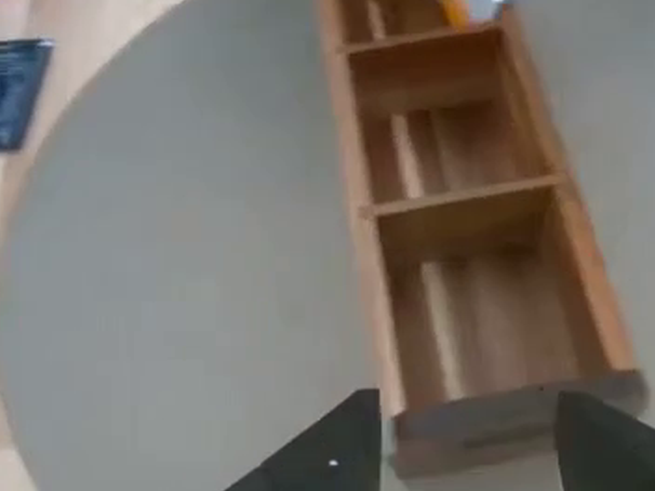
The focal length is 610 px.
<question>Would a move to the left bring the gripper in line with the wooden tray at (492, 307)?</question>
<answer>no</answer>
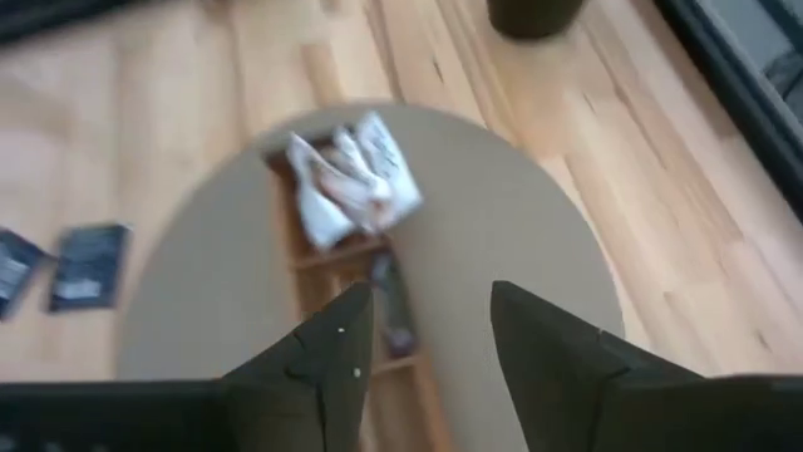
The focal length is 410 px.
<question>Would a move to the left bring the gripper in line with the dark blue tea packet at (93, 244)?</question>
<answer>yes</answer>
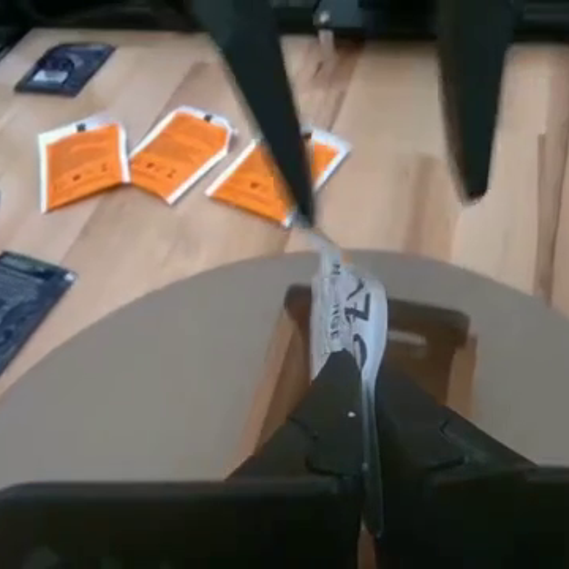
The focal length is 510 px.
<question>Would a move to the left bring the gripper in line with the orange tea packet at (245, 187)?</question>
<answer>yes</answer>
